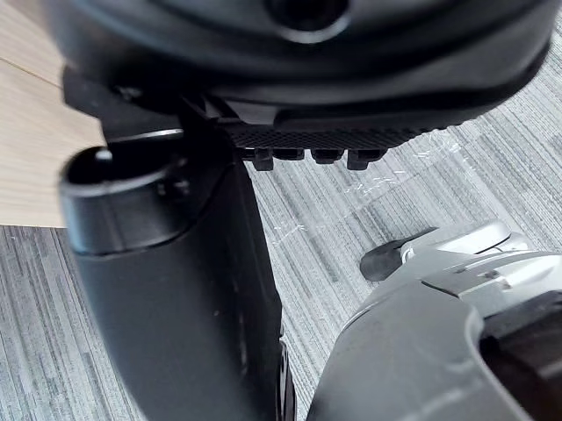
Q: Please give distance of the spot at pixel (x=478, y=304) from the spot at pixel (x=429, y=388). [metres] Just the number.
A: 0.044
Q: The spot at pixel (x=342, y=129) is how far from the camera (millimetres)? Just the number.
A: 70
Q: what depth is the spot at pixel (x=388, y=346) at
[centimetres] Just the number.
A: 8.9
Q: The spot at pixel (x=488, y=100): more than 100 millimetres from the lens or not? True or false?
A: False.
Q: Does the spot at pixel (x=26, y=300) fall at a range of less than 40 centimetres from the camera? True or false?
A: False.
